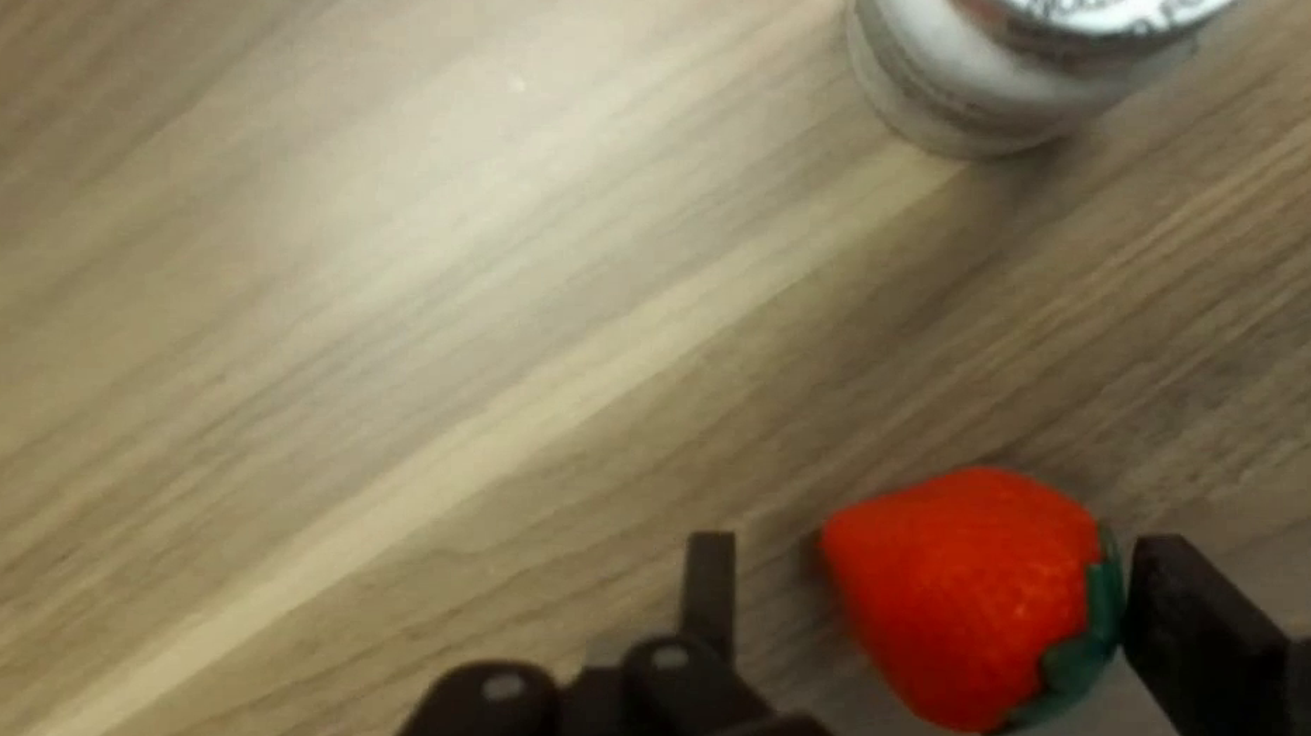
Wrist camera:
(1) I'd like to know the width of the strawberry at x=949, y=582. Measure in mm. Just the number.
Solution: 43
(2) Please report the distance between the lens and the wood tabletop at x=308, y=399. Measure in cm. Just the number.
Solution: 19.5
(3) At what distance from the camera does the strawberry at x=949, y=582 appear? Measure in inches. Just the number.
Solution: 6.0
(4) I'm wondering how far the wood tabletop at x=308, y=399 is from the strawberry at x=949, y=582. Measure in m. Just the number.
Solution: 0.124
